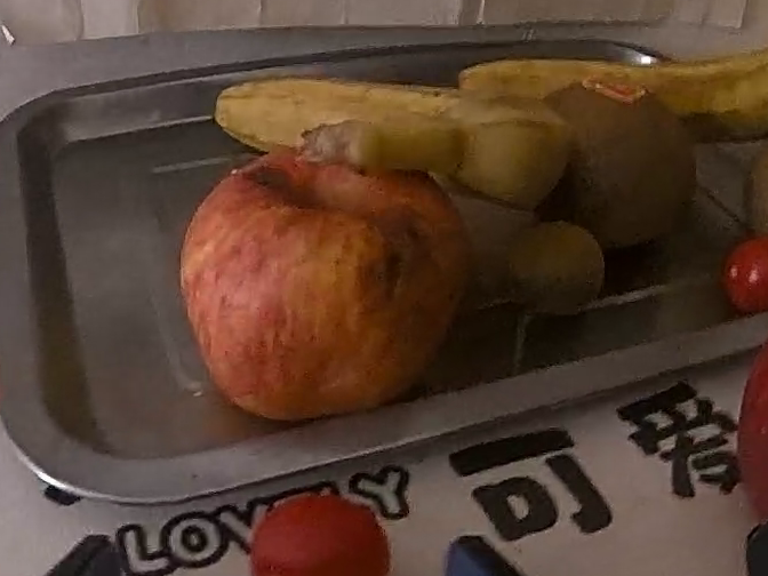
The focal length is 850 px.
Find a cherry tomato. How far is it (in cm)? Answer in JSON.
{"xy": [317, 550], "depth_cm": 15.2}
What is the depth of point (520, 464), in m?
0.193
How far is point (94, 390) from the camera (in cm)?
21.0
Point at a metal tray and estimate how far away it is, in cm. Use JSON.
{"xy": [101, 174], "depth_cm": 29.2}
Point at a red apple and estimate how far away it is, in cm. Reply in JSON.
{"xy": [322, 277], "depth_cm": 16.7}
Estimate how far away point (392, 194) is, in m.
0.181
